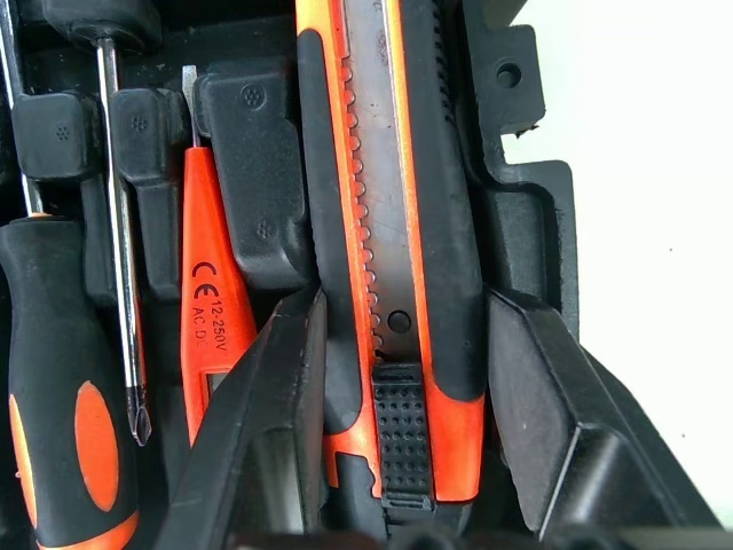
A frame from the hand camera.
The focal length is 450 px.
From the viewpoint of this shot, is pixel (44, 276) under 6 in away? (Y/N) Answer: Y
What's the spatial distance between pixel (44, 276) and pixel (359, 454)? Answer: 3.1 in
Please determine how far apart pixel (636, 346) and pixel (504, 33) are. Answer: 3.0 in
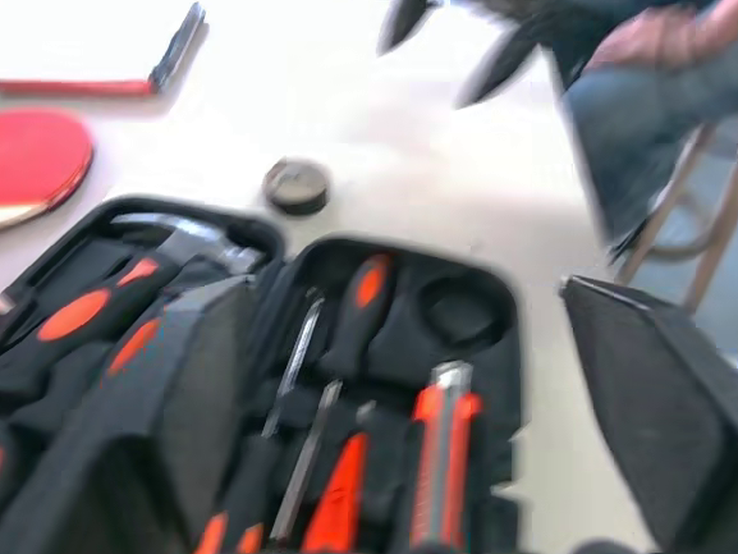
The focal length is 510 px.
From the viewpoint of this shot, is pixel (443, 330) under 18 in away? (Y/N) Answer: Y
What's the spatial distance between pixel (379, 230) and pixel (637, 458)? Answer: 11.1 in
Please determine how far apart pixel (164, 481) and pixel (72, 257) are. Answer: 11.1 in
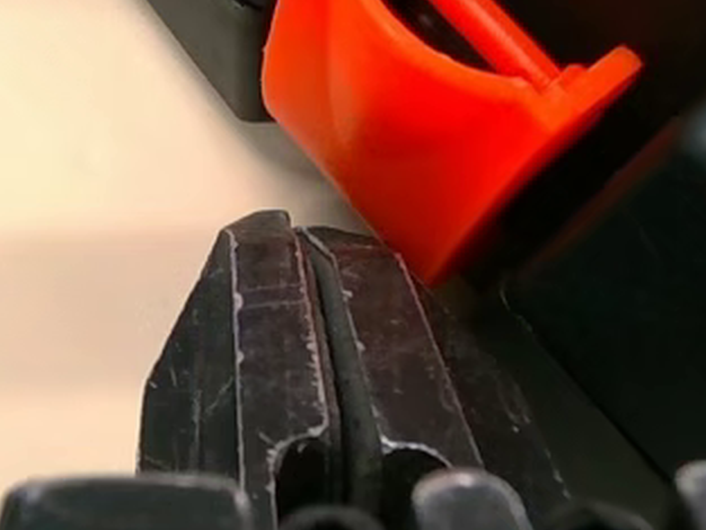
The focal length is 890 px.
From the viewpoint of this shot, is pixel (53, 301) under 2 in away? (Y/N) Answer: N
What's the spatial distance between pixel (53, 301) and pixel (400, 152)? Answer: 1.7 in
Please determine how far apart pixel (368, 402) and pixel (64, 68) are. Answer: 2.6 in
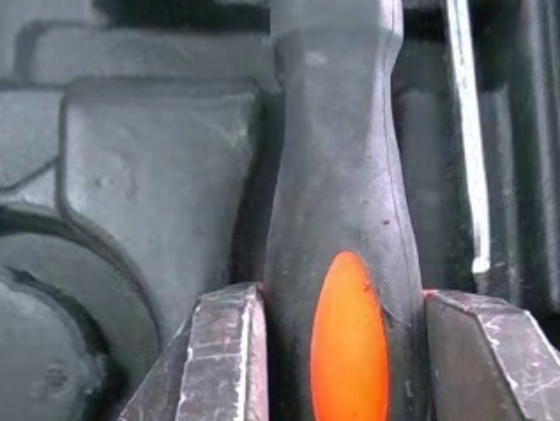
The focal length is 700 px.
From the viewpoint of this shot, is pixel (45, 119) under 3 in away? (Y/N) Answer: N
What's the spatial distance between pixel (368, 124) and pixel (195, 202)? Answer: 1.3 in
Please determine how far apart pixel (45, 119) and pixel (241, 404) are. Answer: 3.1 in
